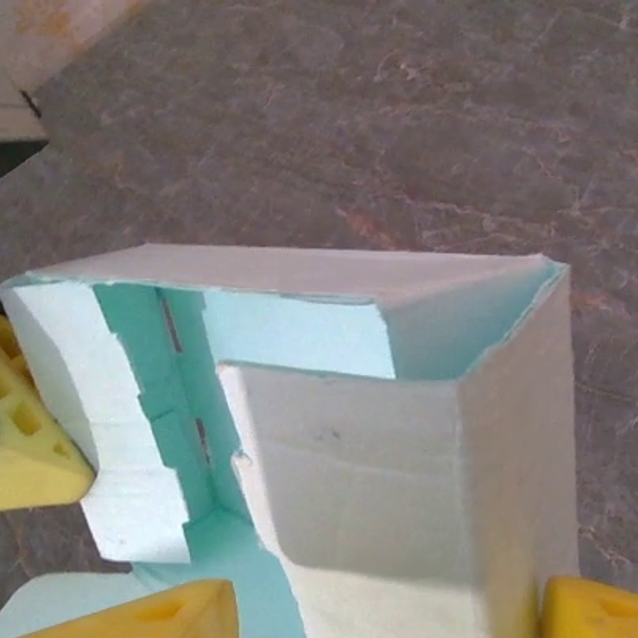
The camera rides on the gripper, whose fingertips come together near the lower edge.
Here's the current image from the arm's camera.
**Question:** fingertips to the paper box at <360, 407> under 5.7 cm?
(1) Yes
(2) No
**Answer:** 1

